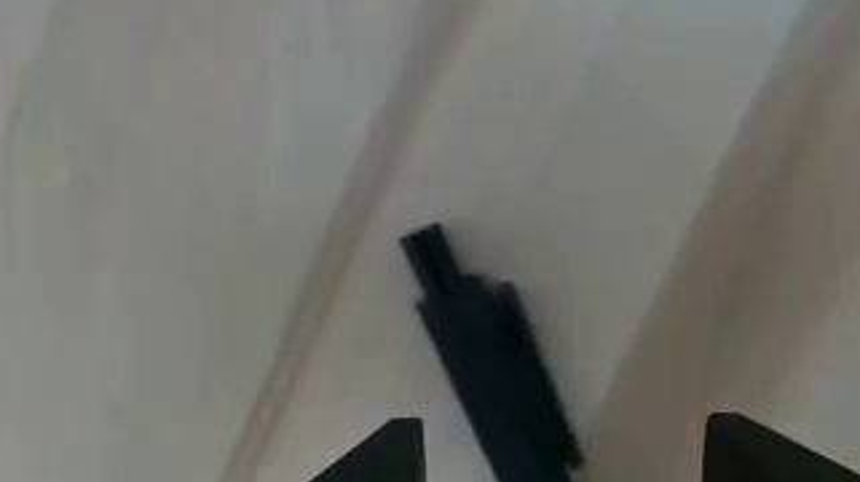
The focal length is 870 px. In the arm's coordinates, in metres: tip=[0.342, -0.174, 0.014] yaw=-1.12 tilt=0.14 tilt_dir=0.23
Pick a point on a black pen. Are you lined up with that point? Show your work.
Black pen: pixel (526, 445)
Going straight down, the gripper lands at: (544, 396)
Error right in the picture ≈ -0.003 m
Error up in the picture ≈ -0.008 m
Picture right, in the arm's axes = (cos(yaw), sin(yaw)) = (cos(-1.12), sin(-1.12)) = (0.436, -0.900)
Picture up, in the arm's axes = (-sin(yaw), cos(yaw)) = (0.900, 0.436)
Move = error right × picture right + error up × picture up = -0.003 × (0.436, -0.900) + (-0.008) × (0.900, 0.436) = (-0.009, -0.001) m
New position = tip + move = (0.342, -0.174) + (-0.009, -0.001) = (0.333, -0.175) m
Length of the move = √((-0.009)² + (-0.001)²) = 0.009 m
Lined up (within 0.02 m)? 0.009 < 0.02, so yes
